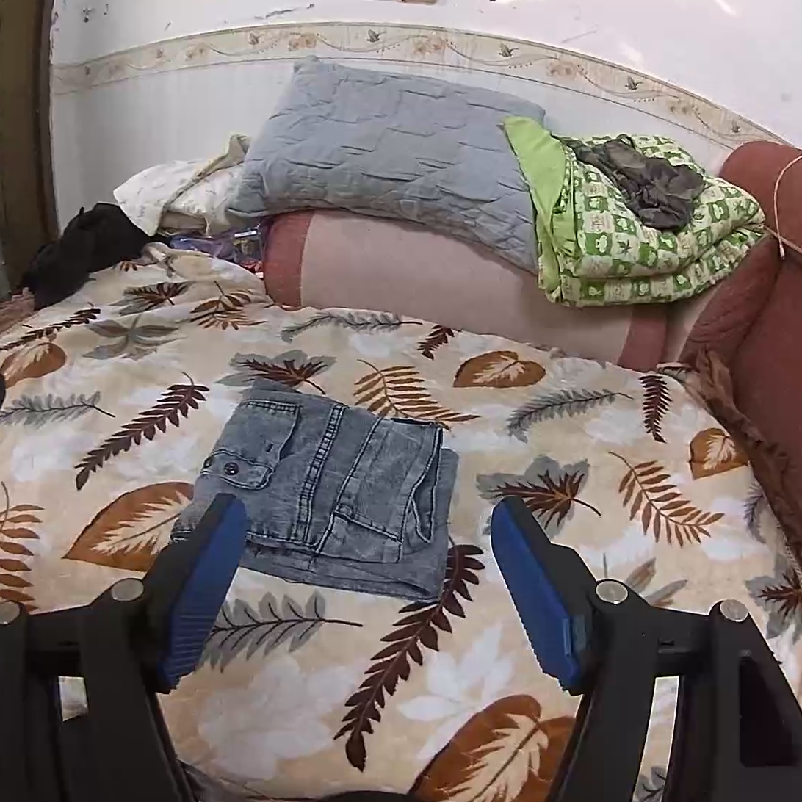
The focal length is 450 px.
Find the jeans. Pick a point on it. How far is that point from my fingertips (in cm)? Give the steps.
Where the fingertips would meet: pixel (368, 504), depth ≈ 12.9 cm
Jeans: pixel (342, 490), depth ≈ 41.2 cm
Forward = object depth - fingertip depth = 41.2 - 12.9 = 28.3 cm
Right of the fingertips ≈ -2.2 cm
Down from the fingertips ≈ 6.7 cm
Total distance = √(forward² + right² + down²) = √(28.3² + (-2.2)² + 6.7²) = 29.2 cm
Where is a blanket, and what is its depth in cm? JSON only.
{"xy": [318, 692], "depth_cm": 27.8}
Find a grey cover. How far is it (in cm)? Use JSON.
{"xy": [350, 139], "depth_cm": 75.1}
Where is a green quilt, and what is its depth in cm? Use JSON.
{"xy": [599, 255], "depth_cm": 60.4}
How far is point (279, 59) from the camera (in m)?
0.882
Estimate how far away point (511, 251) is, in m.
0.726
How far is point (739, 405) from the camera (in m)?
0.637
